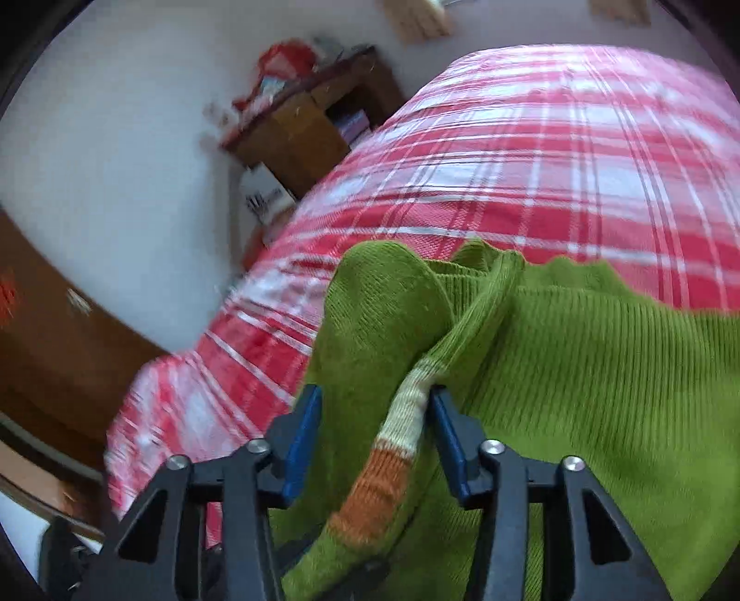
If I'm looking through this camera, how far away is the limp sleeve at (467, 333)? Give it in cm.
About 10.9 centimetres
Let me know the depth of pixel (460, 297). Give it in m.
About 0.146 metres
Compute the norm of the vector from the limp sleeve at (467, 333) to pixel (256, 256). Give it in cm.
About 154.6 centimetres
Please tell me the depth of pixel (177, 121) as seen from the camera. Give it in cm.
About 104.7 centimetres
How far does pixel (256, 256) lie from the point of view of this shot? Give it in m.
About 1.456 metres
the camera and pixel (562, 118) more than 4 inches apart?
Yes
